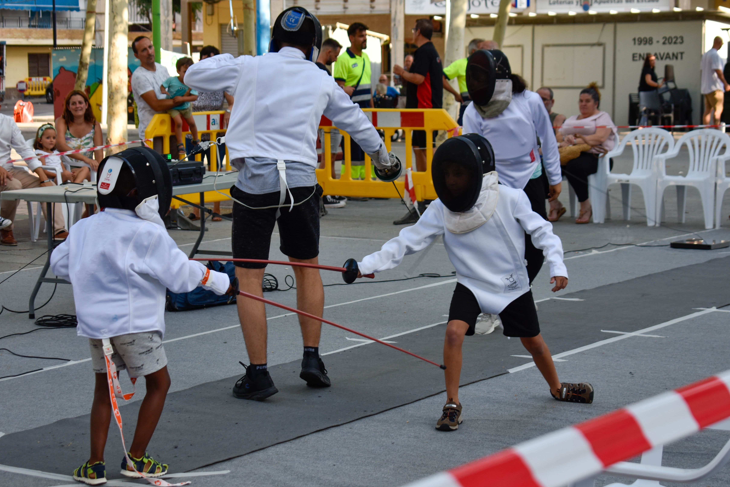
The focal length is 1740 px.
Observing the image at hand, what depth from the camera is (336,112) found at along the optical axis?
874 cm

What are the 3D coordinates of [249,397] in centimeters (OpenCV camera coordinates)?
(-56, 75, 844)

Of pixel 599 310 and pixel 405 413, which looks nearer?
pixel 405 413

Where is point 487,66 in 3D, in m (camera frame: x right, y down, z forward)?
(0.73, -1.06, 10.41)

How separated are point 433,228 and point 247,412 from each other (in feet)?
4.00

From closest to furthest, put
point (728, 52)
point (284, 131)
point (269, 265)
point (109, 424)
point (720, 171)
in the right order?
point (109, 424)
point (284, 131)
point (269, 265)
point (720, 171)
point (728, 52)

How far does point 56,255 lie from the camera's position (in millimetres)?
6608

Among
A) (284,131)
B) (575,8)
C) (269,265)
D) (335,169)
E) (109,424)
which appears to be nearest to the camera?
(109,424)

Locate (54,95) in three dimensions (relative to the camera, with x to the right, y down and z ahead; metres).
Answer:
(-8.23, -3.93, 46.12)

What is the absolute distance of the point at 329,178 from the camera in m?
22.5

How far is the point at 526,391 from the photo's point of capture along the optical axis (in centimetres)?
865

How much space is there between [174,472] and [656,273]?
8.52m

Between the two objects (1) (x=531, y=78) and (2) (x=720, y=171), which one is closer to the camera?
(2) (x=720, y=171)

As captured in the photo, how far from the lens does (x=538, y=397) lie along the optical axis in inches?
334

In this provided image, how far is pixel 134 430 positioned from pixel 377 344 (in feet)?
10.6

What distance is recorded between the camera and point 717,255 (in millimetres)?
16003

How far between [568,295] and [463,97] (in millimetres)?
11335

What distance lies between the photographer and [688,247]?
16.7m

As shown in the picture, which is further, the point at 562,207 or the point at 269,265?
the point at 562,207

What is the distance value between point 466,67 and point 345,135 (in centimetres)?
1233

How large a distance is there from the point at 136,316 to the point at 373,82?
54.1 meters

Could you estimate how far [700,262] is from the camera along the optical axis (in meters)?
15.4

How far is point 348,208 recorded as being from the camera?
23375 mm
